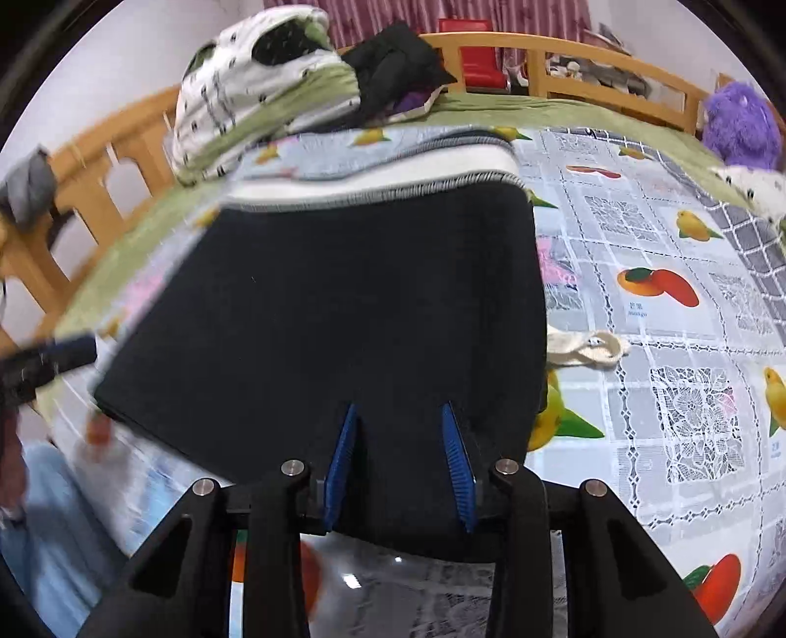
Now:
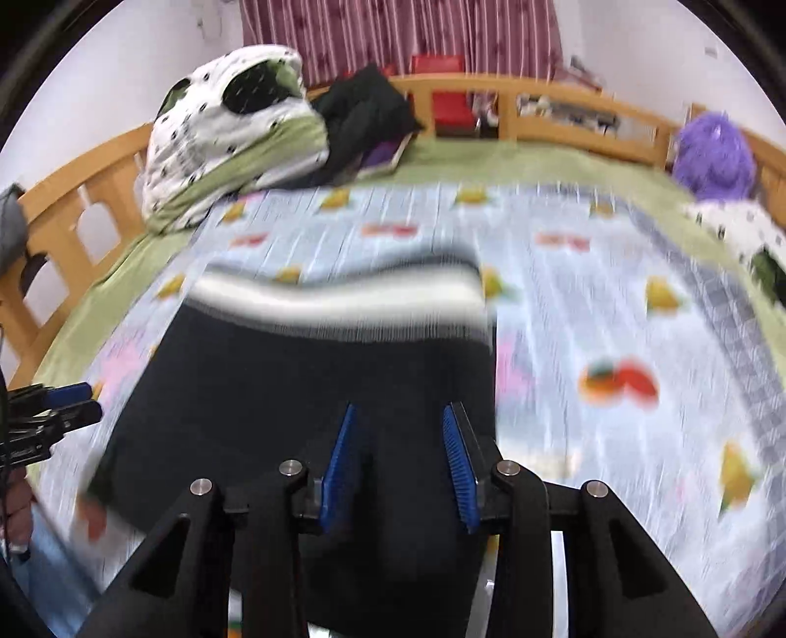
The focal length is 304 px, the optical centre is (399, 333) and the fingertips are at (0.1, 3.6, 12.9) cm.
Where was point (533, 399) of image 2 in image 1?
[574, 289]
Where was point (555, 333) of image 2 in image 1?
[591, 240]
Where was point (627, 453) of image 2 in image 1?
[673, 353]
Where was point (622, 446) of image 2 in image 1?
[667, 345]
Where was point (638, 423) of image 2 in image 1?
[680, 324]
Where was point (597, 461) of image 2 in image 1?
[644, 352]
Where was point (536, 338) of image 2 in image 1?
[572, 242]
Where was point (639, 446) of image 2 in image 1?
[685, 348]
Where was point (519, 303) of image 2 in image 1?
[554, 216]
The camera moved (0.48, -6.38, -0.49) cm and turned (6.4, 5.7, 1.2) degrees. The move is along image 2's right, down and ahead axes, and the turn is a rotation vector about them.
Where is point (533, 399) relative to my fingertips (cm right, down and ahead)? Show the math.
In image 1: (574, 289)
Lens distortion: too large to triangulate
Depth ≈ 21.7 cm
Right of the camera ≈ 10.4 cm
Down from the camera ≈ 5.1 cm
From the fingertips = (right, down, depth) − fingertips = (10.4, 5.1, 21.7) − (0.1, 3.6, 12.9) = (10.3, 1.5, 8.8) cm
Between the fingers? no
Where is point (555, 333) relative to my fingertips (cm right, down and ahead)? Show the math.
In image 1: (591, 240)
Lens distortion: too large to triangulate
Depth ≈ 26.3 cm
Right of the camera ≈ 14.9 cm
Down from the camera ≈ 0.0 cm
From the fingertips = (right, down, depth) − fingertips = (14.9, 0.0, 26.3) − (0.1, 3.6, 12.9) = (14.8, -3.6, 13.4) cm
Between the fingers? no
